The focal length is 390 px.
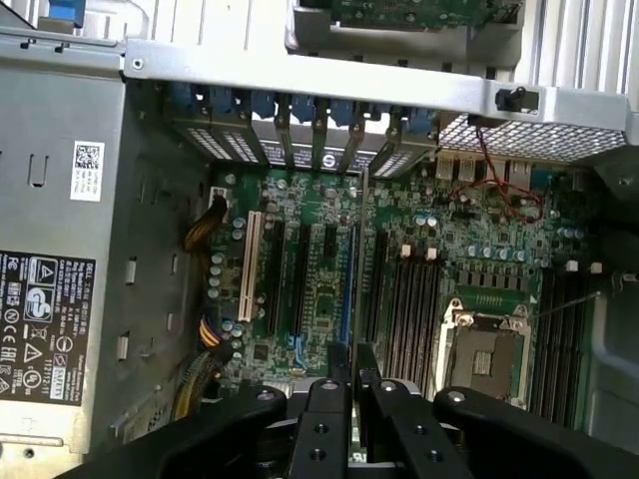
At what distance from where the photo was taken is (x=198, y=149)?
0.28 meters

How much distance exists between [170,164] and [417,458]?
20.9 cm

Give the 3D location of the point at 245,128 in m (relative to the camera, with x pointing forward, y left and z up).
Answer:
(0.210, 0.039, 0.062)

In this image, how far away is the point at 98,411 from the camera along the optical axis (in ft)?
0.57

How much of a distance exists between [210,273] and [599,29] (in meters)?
0.40

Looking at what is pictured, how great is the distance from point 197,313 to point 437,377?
7.98 inches

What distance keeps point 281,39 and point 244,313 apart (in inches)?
9.25

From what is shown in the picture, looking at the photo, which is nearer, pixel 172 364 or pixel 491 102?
pixel 491 102

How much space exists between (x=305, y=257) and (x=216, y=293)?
0.07 metres

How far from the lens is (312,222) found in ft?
1.05

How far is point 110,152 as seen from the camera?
0.554ft

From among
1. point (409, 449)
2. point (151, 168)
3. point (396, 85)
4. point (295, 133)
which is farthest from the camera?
point (295, 133)

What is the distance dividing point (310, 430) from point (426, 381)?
0.855 feet

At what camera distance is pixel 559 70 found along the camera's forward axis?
1.133ft

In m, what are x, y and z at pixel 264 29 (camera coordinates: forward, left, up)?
(0.338, 0.047, 0.186)

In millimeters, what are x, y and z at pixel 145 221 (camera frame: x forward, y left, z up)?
(205, 91, 12)

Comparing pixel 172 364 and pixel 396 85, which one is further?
pixel 172 364

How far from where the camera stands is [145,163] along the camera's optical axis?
0.20m

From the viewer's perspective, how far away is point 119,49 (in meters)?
0.17

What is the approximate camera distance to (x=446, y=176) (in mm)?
308

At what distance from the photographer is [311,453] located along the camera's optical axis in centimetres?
7.7

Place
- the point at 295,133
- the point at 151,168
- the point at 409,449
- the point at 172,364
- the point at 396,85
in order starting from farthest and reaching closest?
the point at 172,364, the point at 295,133, the point at 151,168, the point at 396,85, the point at 409,449

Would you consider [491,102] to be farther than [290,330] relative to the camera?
No
